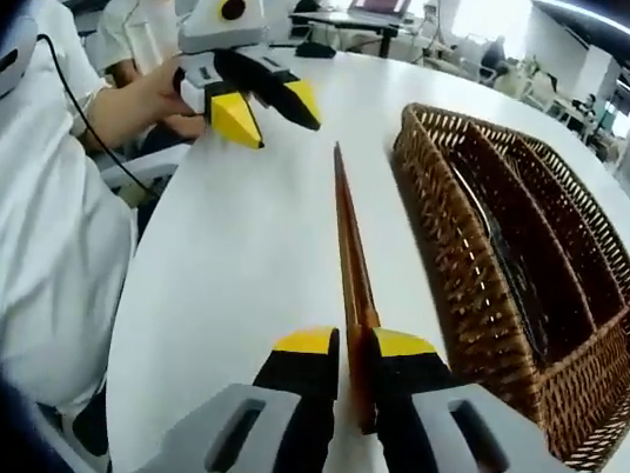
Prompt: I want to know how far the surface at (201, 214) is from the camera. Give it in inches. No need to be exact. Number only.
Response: 7

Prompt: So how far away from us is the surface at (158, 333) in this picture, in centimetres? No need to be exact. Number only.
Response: 11

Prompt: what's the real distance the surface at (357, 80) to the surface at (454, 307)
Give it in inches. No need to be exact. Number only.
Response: 16

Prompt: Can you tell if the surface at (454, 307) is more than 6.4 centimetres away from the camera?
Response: yes

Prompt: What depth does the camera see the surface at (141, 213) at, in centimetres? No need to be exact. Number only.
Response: 34

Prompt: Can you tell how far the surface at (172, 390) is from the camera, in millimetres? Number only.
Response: 97

